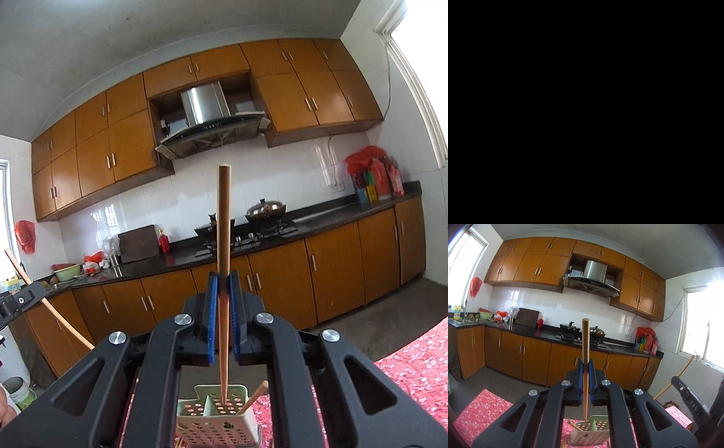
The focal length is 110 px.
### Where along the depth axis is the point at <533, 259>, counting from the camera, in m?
Somewhere near 1.25 metres.

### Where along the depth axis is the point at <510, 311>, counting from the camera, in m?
Somewhere near 1.54 metres.

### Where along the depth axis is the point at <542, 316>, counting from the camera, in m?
Somewhere near 1.73 metres.

